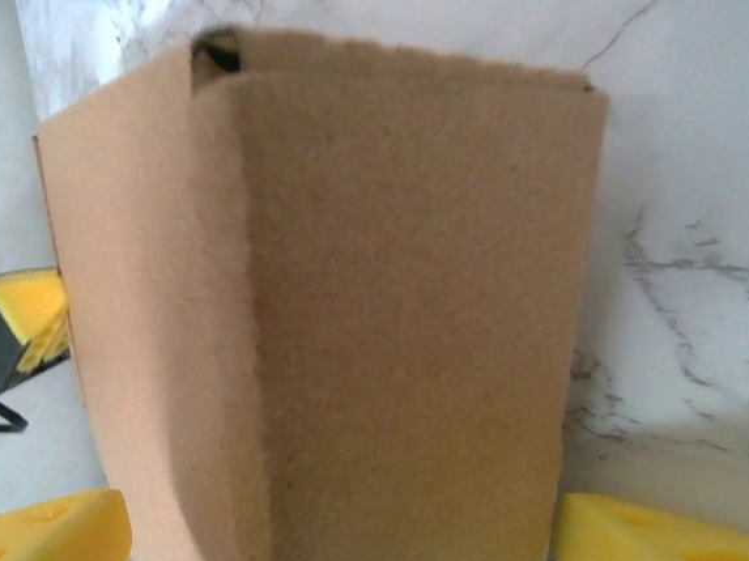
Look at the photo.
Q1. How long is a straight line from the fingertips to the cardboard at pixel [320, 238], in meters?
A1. 0.059

